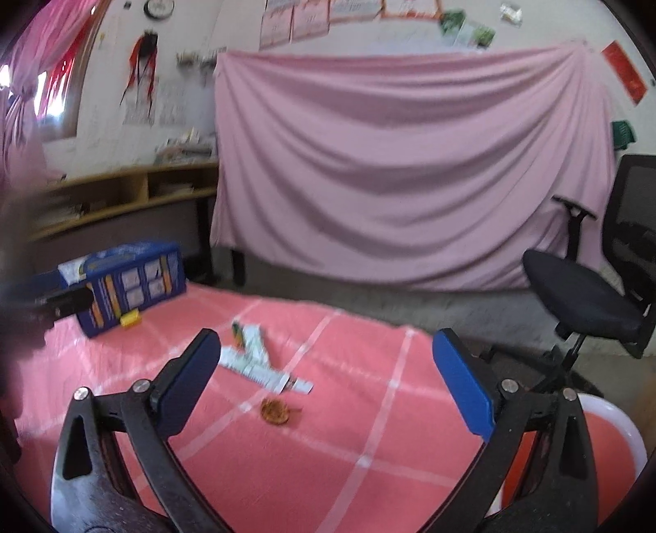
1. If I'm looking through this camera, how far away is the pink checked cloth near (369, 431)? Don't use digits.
one hundred sixty-one millimetres
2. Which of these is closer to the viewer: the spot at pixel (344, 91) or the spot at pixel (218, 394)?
the spot at pixel (218, 394)
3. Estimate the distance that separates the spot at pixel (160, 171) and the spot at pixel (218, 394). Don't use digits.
one thousand forty-six millimetres
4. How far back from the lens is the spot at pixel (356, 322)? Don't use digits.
three hundred fifteen millimetres
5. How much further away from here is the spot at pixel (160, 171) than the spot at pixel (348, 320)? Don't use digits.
five hundred forty-nine millimetres
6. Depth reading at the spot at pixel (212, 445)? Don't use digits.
one hundred twenty-eight millimetres
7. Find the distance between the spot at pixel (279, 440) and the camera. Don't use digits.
one hundred forty-six millimetres
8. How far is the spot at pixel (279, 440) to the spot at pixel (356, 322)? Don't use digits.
one hundred ninety-two millimetres
